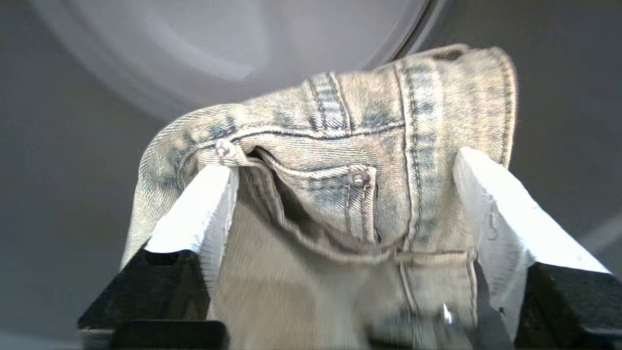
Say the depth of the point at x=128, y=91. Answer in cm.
Close to 57.5 cm.

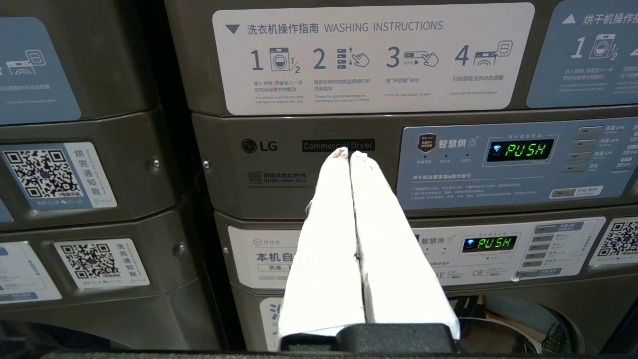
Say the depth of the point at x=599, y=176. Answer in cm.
Close to 37.9 cm.

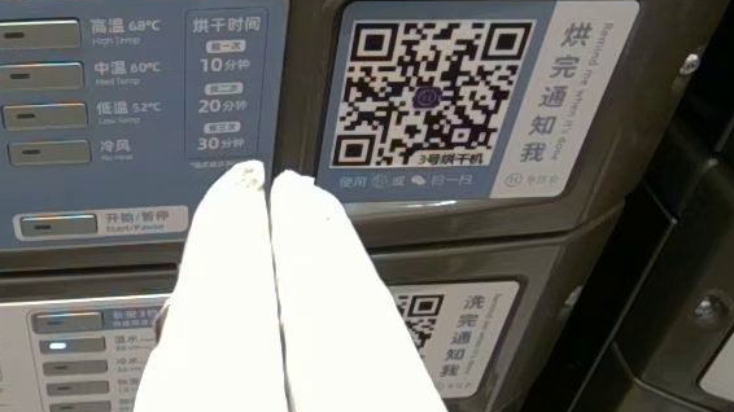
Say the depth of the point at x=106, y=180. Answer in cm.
Close to 28.9 cm.

